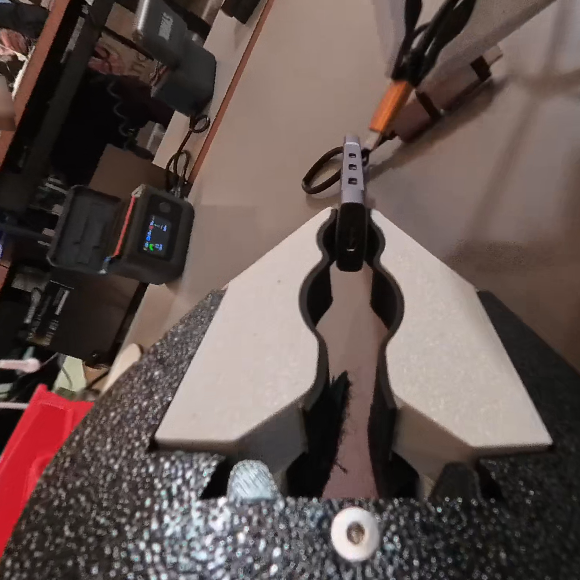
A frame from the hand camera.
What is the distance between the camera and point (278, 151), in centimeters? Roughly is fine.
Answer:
Somewhere near 29cm.
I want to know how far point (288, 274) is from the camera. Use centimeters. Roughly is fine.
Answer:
Approximately 10cm.
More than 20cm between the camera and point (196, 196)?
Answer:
yes
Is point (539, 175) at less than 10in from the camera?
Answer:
yes
